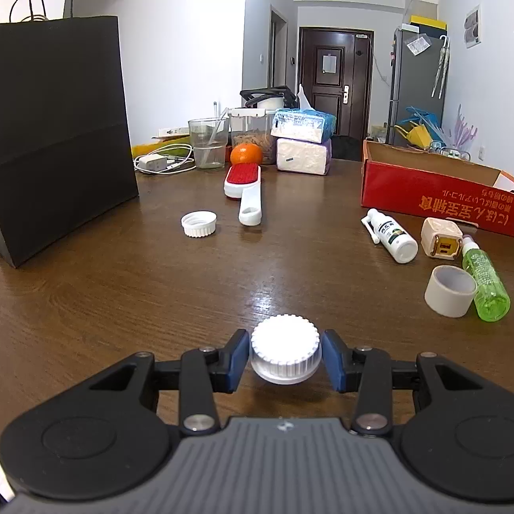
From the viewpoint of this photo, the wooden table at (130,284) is 24.9 centimeters away.
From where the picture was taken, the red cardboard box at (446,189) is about 37.3 centimeters away.
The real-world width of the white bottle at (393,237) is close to 3.0 centimeters.
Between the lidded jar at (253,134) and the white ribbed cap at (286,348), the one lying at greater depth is the lidded jar.
